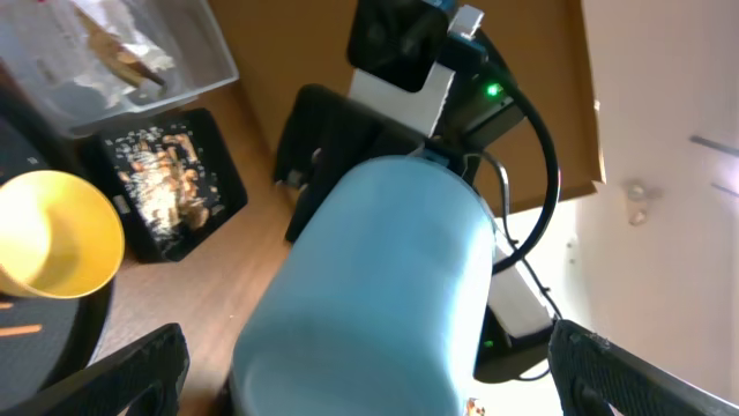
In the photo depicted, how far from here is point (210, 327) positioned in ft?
1.872

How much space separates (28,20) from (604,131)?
3.001m

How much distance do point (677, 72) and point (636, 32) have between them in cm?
37.9

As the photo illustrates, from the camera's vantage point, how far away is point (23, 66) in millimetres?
385

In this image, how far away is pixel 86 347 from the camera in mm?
372

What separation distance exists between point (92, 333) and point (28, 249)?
10.2 centimetres

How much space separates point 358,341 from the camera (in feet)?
0.250

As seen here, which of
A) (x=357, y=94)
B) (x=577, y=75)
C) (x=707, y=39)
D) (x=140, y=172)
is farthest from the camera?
(x=707, y=39)

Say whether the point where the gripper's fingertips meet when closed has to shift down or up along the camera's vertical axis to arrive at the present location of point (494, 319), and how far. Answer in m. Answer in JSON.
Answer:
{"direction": "down", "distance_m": 0.099}

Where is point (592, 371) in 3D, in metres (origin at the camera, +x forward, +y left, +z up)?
(0.077, -0.046, -0.034)

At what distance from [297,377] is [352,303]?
2.0cm

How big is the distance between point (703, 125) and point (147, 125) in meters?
3.242

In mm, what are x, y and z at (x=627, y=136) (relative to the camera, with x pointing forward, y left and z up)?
(2592, -1791, 502)

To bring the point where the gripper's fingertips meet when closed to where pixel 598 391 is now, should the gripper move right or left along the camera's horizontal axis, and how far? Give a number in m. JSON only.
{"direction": "right", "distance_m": 0.048}

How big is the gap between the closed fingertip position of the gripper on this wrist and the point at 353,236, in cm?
2.7

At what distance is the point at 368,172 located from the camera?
13.3cm

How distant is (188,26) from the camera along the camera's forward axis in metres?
0.658

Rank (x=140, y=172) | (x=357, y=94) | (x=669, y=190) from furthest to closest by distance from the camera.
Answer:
1. (x=669, y=190)
2. (x=140, y=172)
3. (x=357, y=94)

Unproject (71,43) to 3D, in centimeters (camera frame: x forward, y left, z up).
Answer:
(36.5, 29.5, 16.3)

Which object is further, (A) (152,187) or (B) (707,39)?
(B) (707,39)

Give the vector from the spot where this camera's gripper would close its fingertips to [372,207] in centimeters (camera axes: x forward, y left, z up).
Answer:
(1.8, -0.1, 3.4)

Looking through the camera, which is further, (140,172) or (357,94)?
(140,172)

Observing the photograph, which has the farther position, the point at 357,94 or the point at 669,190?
the point at 669,190

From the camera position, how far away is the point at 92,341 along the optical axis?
37.7 cm

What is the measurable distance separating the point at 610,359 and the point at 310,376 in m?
0.060

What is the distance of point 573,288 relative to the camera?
3.023 metres

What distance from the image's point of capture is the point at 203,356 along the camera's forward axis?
1.774 ft
